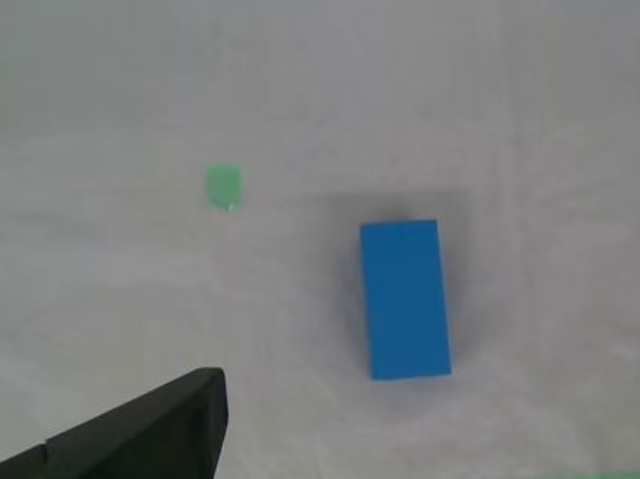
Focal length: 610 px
* **est. distance pixel [383, 378] to pixel [343, 48] (millimetres):** 196
* **pixel [151, 299] camera range (millimetres):** 347
* **pixel [444, 336] range from camera (millimetres):** 295
* **viewer distance to pixel [383, 378] (millimetres):** 293
* **pixel [217, 20] observed depth (millimetres):** 380
